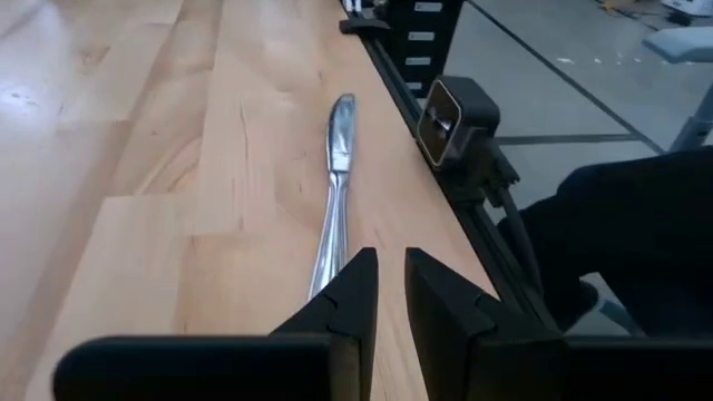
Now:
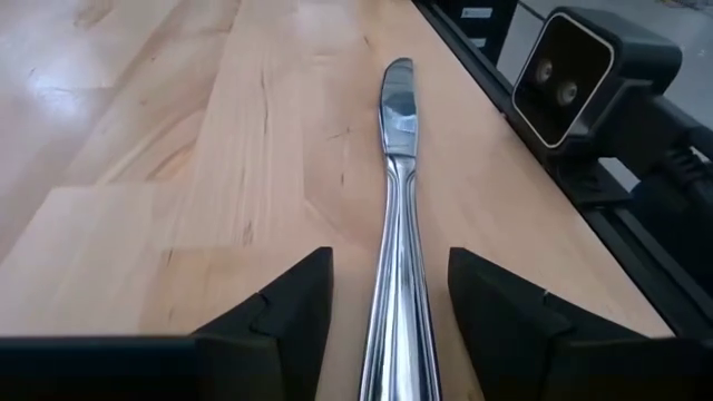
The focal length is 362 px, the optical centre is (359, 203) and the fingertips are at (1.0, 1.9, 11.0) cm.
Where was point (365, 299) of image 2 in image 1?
[310, 268]
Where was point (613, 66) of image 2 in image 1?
[461, 119]
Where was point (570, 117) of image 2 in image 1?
[443, 147]
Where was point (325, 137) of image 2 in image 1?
[289, 158]
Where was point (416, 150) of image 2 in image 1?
[349, 167]
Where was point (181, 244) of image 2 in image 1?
[198, 233]
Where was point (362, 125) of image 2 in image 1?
[315, 147]
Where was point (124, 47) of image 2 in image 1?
[128, 85]
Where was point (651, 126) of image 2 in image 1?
[482, 154]
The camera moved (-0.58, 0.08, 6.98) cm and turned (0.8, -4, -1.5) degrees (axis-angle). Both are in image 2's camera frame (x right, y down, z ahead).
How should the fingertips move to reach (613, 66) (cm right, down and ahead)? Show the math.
In image 1: (461, 119)
Lens distortion: small
With the camera's turn undone = (461, 119) rotated by (-0.8, 4, 1.5) degrees = (491, 126)
Parallax in x = 491 - 613 = -122 px
Pixels from centre = 491 - 359 = 132 px
Depth = (focal length × move right - pixels from centre × move ahead) / parallax = (362 × (-0.58) - 132 × 6.98) / (-122) = (-209.96 - 921.36) / (-122) = -1131.32 / (-122) = 9.3 cm
Right of the camera = (x - centre x) × depth / focal length = (613 - 359) × 9.3 / 362 = 6.5 cm
Down from the camera = (y - centre y) × depth / focal length = (66 - 203) × 9.3 / 362 = -3.5 cm
Offset = (right, down, depth) - fingertips = (6.5, -3.5, 9.3) - (1.0, 1.9, 11.0) = (5.5, -5.4, -1.7) cm
If I closed now, would that point be between the fingertips? no
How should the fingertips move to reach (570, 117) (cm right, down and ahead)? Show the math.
In image 1: (443, 147)
Lens distortion: small
With the camera's turn undone = (443, 147) rotated by (-0.8, 4, 1.5) degrees = (471, 154)
Parallax in x = 471 - 570 = -99 px
Pixels from centre = 471 - 359 = 112 px
Depth = (focal length × move right - pixels from centre × move ahead) / parallax = (362 × (-0.58) - 112 × 6.98) / (-99) = (-209.96 - 781.76) / (-99) = -991.72 / (-99) = 10.0 cm
Right of the camera = (x - centre x) × depth / focal length = (570 - 359) × 10.0 / 362 = 5.8 cm
Down from the camera = (y - centre y) × depth / focal length = (117 - 203) × 10.0 / 362 = -2.4 cm
Offset = (right, down, depth) - fingertips = (5.8, -2.4, 10.0) - (1.0, 1.9, 11.0) = (4.8, -4.3, -1.0) cm
If I closed now, would that point be between the fingertips? no
